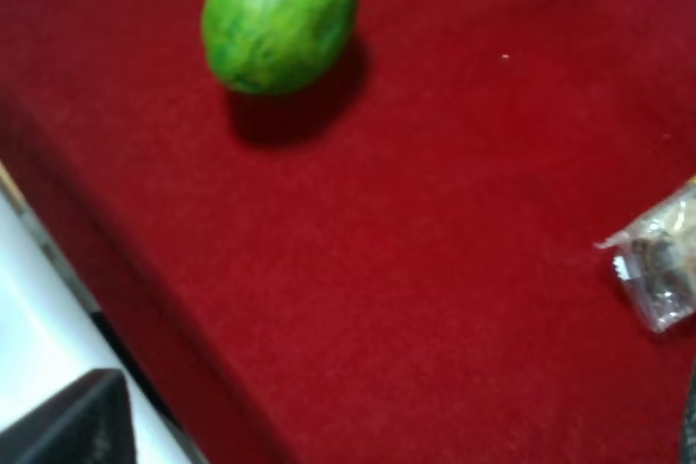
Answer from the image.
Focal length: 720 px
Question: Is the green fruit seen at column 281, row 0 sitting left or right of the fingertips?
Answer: left

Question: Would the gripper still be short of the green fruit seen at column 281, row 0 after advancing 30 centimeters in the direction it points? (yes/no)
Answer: no

